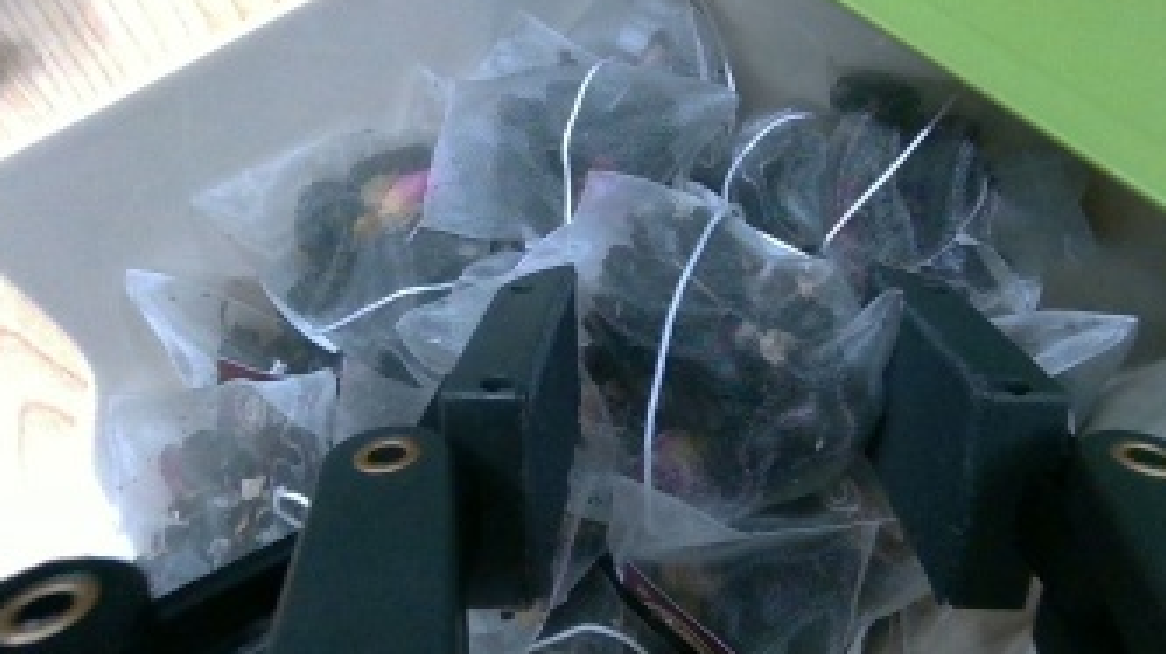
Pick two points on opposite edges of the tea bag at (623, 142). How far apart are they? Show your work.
True size ~ 5.3 cm
Endpoints: (431, 168), (730, 128)
Size in pixels = sqrt((730 - 431)**2 + (168 - 128)**2) = 302 px
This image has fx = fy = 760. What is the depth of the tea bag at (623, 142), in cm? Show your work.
Depth = focal length * true size / size in pixels = 760 * 5.3 / 302 = 13.3 cm
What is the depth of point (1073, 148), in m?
0.091
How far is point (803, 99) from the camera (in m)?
0.148
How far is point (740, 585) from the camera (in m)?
0.099
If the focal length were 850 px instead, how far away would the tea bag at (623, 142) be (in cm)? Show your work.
Depth = focal length * true size / size in pixels = 850 * 5.3 / 302 = 14.9 cm
